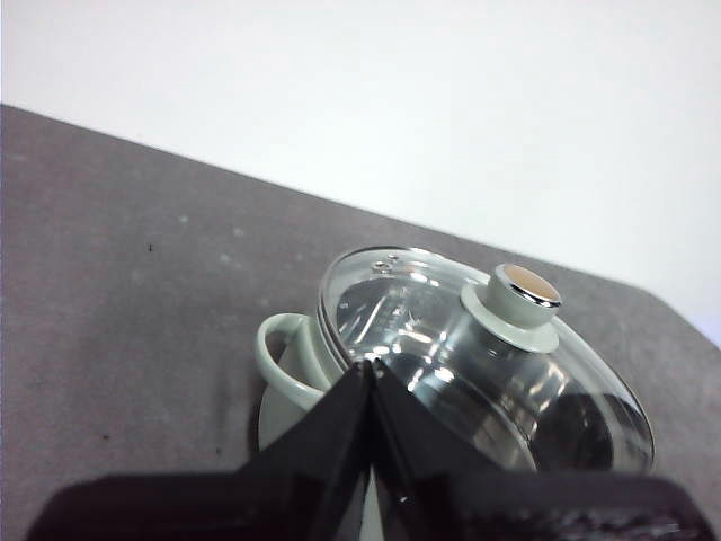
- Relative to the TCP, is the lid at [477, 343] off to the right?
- Yep
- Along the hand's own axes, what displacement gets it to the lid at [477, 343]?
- Right by 70 mm, down by 87 mm and forward by 178 mm
